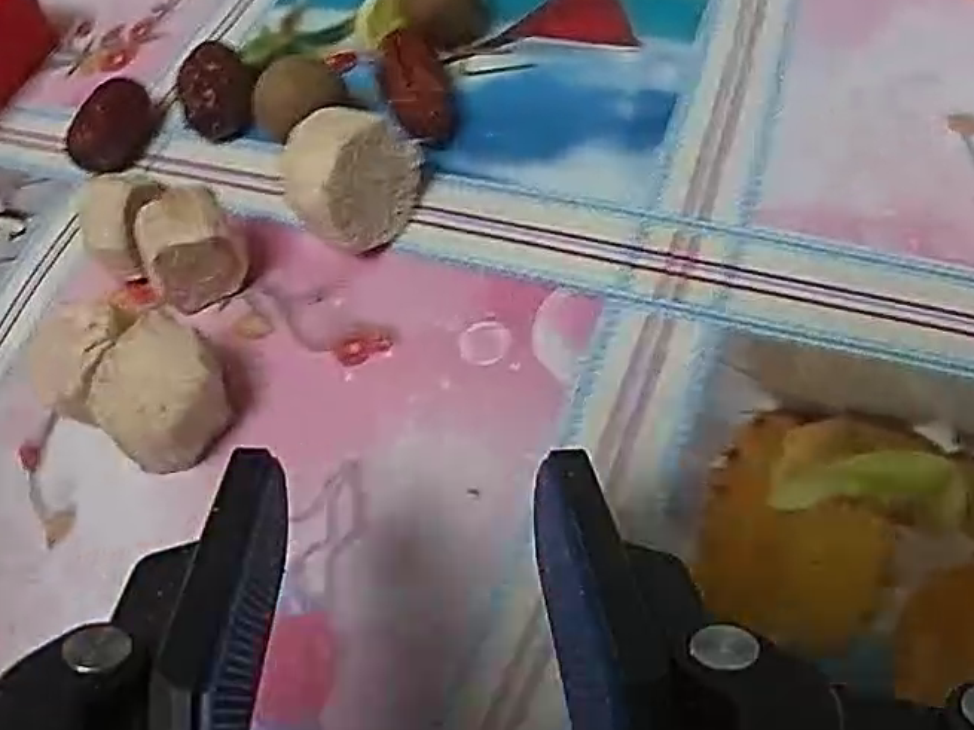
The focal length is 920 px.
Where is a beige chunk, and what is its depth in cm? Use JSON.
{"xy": [348, 174], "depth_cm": 18.0}
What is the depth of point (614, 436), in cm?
15.3
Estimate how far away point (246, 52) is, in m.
0.25
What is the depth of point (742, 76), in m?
0.20
